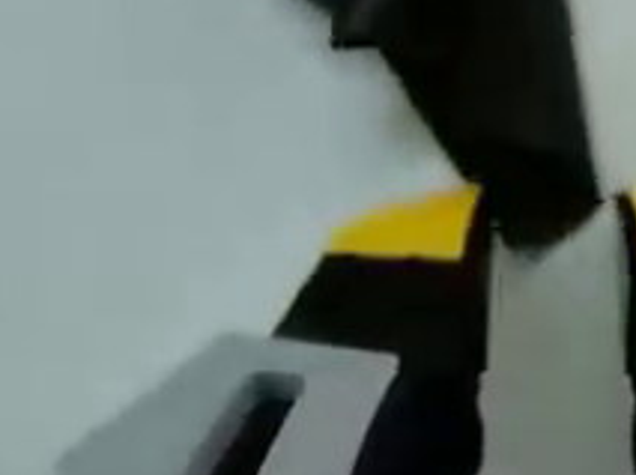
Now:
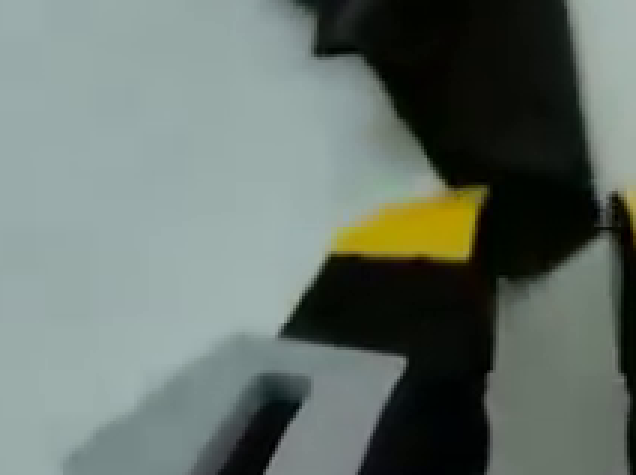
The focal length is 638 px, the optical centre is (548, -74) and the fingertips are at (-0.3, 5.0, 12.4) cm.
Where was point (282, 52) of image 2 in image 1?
[298, 49]
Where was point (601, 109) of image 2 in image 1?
[601, 101]
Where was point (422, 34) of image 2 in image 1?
[430, 39]
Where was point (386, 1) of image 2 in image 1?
out of view
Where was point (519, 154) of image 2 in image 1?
[522, 136]
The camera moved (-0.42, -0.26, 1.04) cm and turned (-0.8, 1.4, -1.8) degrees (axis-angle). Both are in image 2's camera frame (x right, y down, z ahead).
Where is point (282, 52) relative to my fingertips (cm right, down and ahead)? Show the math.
Match in image 1: (298, 49)
Lens distortion: large, but it has little effect on this depth
Without the rotation = (298, 49) rotated by (0.8, -1.4, 1.8) degrees = (277, 33)
Parallax in y = 33 − 52 = -19 px
Pixels from centre = 33 − (-74) = 107 px
Depth = (focal length × move down − pixels from centre × move ahead) ÷ parallax = (638 × (-0.26) − 107 × 1.04) ÷ (-19) = (-165.88 − 111.28) ÷ (-19) = -277.16 ÷ (-19) = 14.6 cm
Right of the camera ≈ -6.6 cm
Down from the camera ≈ 3.1 cm
From the fingertips = (right, down, depth) − fingertips = (-6.6, 3.1, 14.6) − (-0.3, 5.0, 12.4) = (-6.3, -1.9, 2.2) cm
Would the fingertips close on that exact spot? no
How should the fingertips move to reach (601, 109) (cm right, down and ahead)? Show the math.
Match in image 1: (601, 101)
Lens distortion: small
Without the rotation = (601, 101) rotated by (0.8, -1.4, 1.8) degrees = (580, 93)
Parallax in x = 580 − 601 = -21 px
Pixels from centre = 580 − 548 = 32 px
Depth = (focal length × move right − pixels from centre × move ahead) ÷ parallax = (638 × (-0.42) − 32 × 1.04) ÷ (-21) = (-267.96 − 33.28) ÷ (-21) = -301.24 ÷ (-21) = 14.3 cm
Right of the camera = (x − centre x) × depth ÷ focal length = (601 − 548) × 14.3 ÷ 638 = 1.2 cm
Down from the camera = (y − centre y) × depth ÷ focal length = (109 − (-74)) × 14.3 ÷ 638 = 4.1 cm
From the fingertips = (right, down, depth) − fingertips = (1.2, 4.1, 14.3) − (-0.3, 5.0, 12.4) = (1.5, -0.9, 1.9) cm
Would the fingertips close on that exact spot? no
